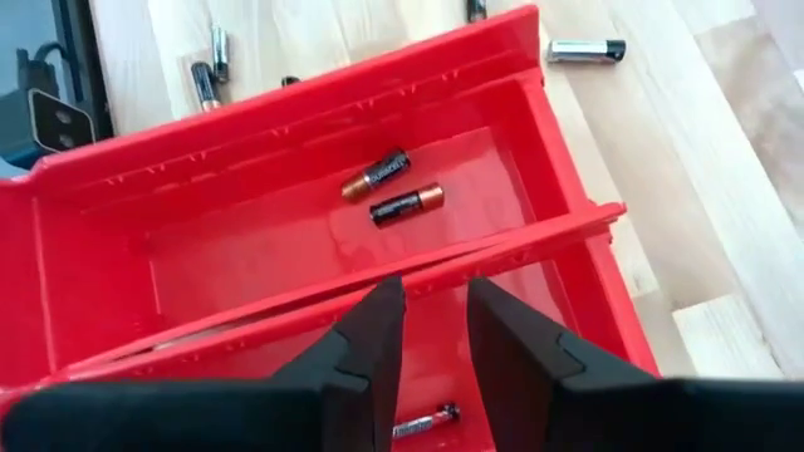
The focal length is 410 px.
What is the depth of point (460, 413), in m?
0.251
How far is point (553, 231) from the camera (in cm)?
16.6
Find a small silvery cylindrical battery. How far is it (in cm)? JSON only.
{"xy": [565, 50], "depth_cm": 28.1}
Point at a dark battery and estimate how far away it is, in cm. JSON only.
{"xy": [422, 200], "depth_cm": 26.6}
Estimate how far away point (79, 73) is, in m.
0.316
